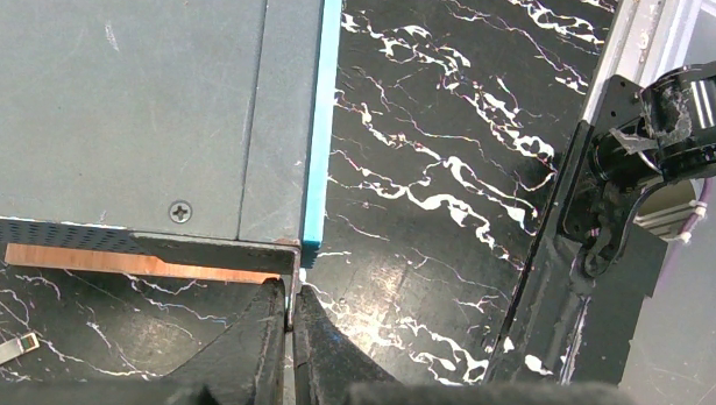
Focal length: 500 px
Tell me the distance from the viewpoint to the spot at pixel (136, 22). Use a full sentence. Answer: Along the camera's viewing axis, the spot at pixel (136, 22) is 12.6 cm out.
Estimate the camera's range to the spot at pixel (19, 32). Use a full sentence. Answer: The spot at pixel (19, 32) lies at roughly 12.0 cm from the camera.
how about the spot at pixel (433, 240), is it farther than 100 cm from the camera
(yes/no) Answer: no
The spot at pixel (40, 288): how much farther than the spot at pixel (119, 235)? Use a full sentence. Answer: Relative to the camera, the spot at pixel (40, 288) is deeper than the spot at pixel (119, 235) by 26.0 cm.
Which one is more in the foreground, the spot at pixel (121, 185) or the spot at pixel (609, 112)? Use a full sentence. Answer: Of the spot at pixel (121, 185) and the spot at pixel (609, 112), the camera is closer to the spot at pixel (121, 185).
how far the spot at pixel (119, 235) from the spot at pixel (19, 32)
Reply in plain English. Answer: Straight-line distance, the spot at pixel (119, 235) to the spot at pixel (19, 32): 5.9 cm.
